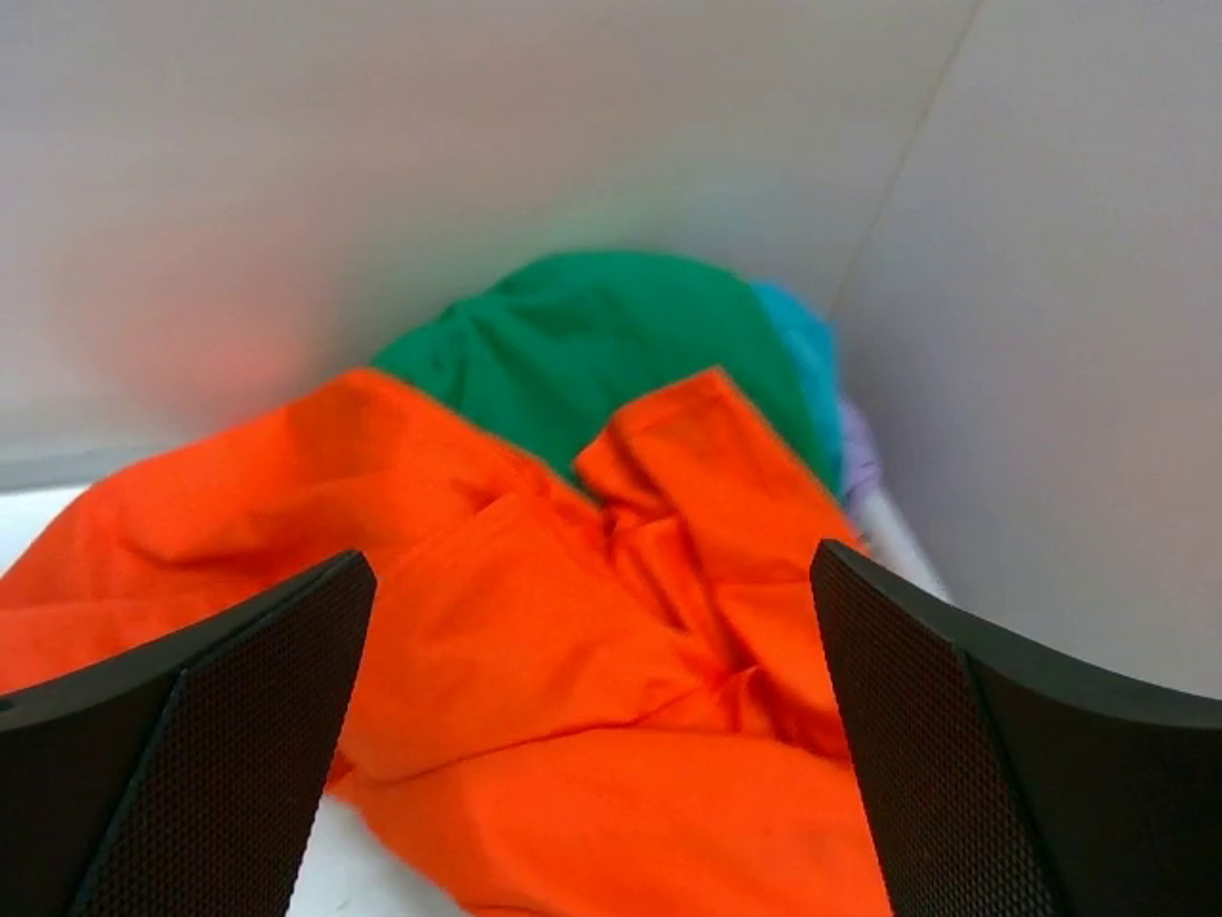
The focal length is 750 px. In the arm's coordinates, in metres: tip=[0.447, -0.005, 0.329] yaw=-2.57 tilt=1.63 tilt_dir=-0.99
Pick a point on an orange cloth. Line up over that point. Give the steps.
Orange cloth: at (592, 730)
Going straight down, the gripper lands at: (539, 850)
Error right in the picture ~ 0.022 m
Error up in the picture ~ 0.057 m
Picture right, in the arm's axes = (cos(yaw), sin(yaw)) = (cos(-2.57), sin(-2.57)) = (-0.841, -0.541)
Picture up, in the arm's axes = (-sin(yaw), cos(yaw)) = (0.541, -0.841)
Move = error right * picture right + error up * picture up = 0.022 * (-0.841, -0.541) + 0.057 * (0.541, -0.841) = (0.012, -0.060) m
New position = tip + move = (0.447, -0.005) + (0.012, -0.060) = (0.459, -0.065) m
Length of the move = sqrt(0.012**2 + (-0.060)**2) = 0.061 m
Already lined up (within 0.02 m)? 0.061 >= 0.02, so no
